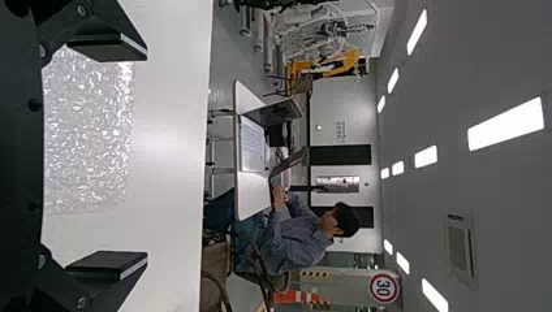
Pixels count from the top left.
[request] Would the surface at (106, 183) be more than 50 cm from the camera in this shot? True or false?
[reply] False.
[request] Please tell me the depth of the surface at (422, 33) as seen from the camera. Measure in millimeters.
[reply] 4776
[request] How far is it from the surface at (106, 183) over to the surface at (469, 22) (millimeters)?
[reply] 4145
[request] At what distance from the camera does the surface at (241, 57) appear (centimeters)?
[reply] 335.5
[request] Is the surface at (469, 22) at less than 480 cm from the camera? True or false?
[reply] True.
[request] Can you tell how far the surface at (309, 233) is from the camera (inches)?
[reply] 73.6
